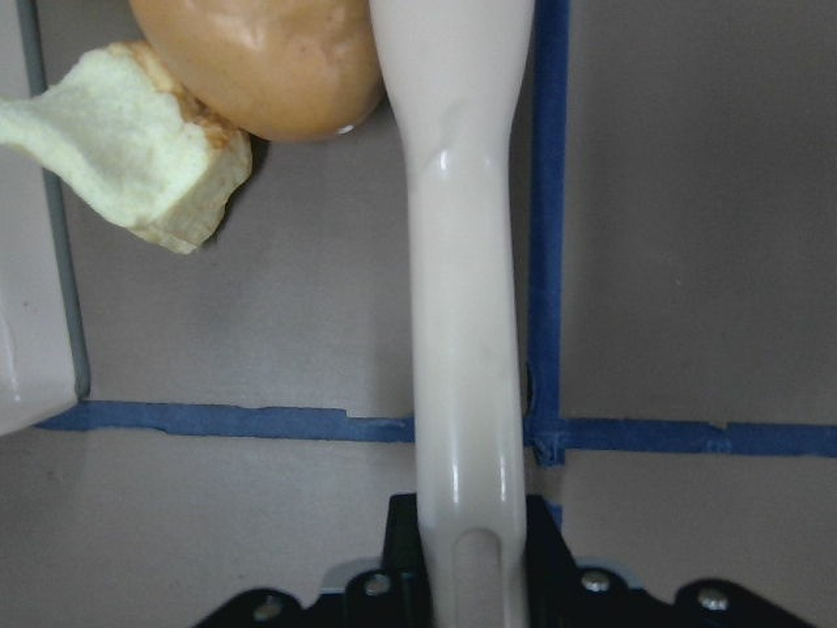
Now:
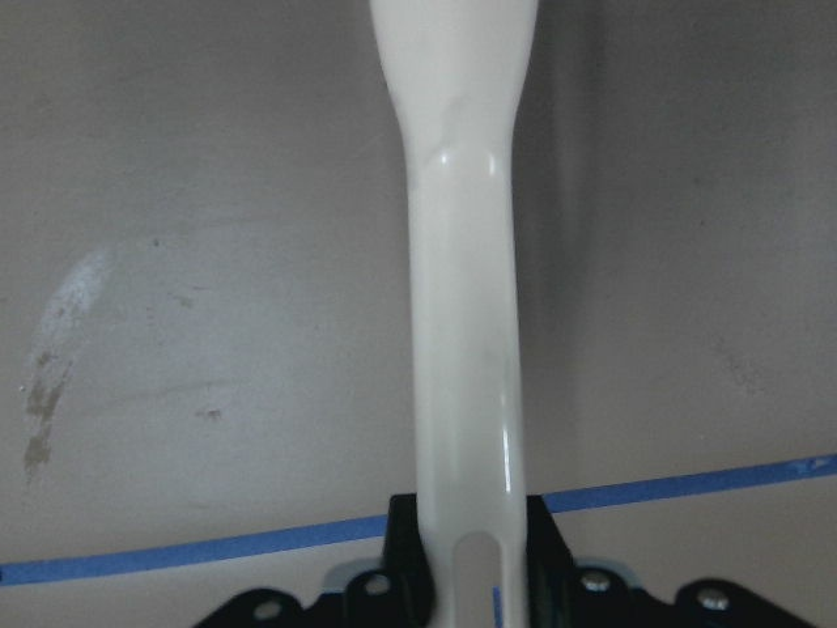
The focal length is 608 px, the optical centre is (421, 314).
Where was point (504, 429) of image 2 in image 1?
moved
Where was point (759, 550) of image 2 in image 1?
out of view
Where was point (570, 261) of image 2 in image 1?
out of view
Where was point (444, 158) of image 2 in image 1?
moved
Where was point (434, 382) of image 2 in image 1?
moved
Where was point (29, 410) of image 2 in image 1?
out of view
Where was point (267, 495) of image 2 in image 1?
out of view
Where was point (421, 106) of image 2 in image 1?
moved
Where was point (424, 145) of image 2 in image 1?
moved
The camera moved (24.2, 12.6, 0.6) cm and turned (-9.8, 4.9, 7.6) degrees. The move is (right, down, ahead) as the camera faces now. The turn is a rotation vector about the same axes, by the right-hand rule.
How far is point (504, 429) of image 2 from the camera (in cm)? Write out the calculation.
Match in image 1: it moved, so can't triangulate
Depth ≈ 12.1 cm
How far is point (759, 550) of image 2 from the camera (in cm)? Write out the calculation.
Match in image 1: out of view, so can't triangulate
Depth ≈ 26.6 cm
